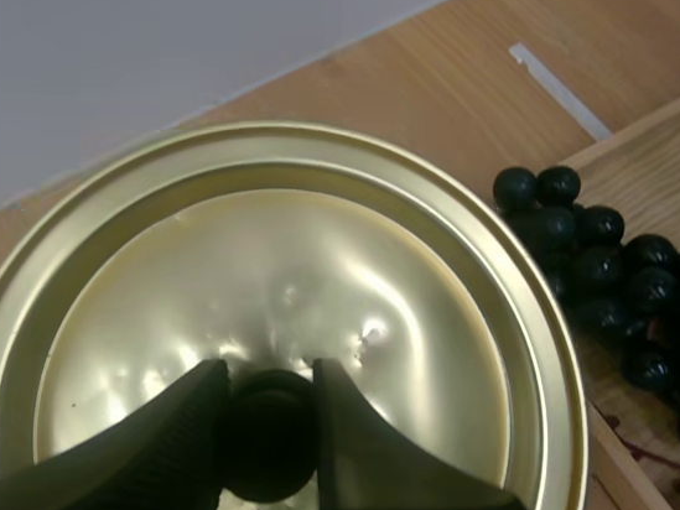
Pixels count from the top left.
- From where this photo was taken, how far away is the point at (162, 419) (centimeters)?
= 8.4
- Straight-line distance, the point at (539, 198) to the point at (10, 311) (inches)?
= 8.7
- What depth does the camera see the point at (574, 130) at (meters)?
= 0.296
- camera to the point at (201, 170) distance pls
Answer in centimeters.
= 15.2
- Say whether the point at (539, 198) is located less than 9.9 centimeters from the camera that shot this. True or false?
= False.
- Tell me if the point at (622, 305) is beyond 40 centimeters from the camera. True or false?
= False.
